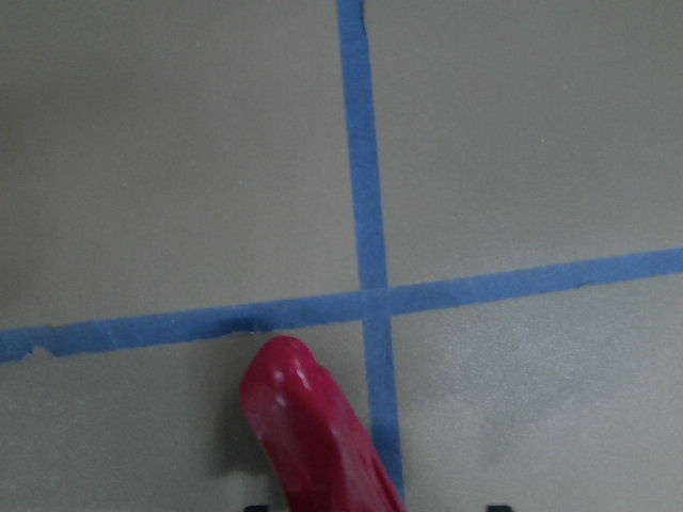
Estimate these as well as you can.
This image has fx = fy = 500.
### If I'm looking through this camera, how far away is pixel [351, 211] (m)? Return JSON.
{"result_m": 0.164}

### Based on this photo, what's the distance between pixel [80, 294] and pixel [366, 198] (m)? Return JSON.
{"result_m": 0.093}

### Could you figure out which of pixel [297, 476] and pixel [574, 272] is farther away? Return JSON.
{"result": "pixel [574, 272]"}

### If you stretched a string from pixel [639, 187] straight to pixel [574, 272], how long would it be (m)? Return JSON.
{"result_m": 0.042}

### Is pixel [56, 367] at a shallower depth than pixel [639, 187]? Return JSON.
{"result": true}

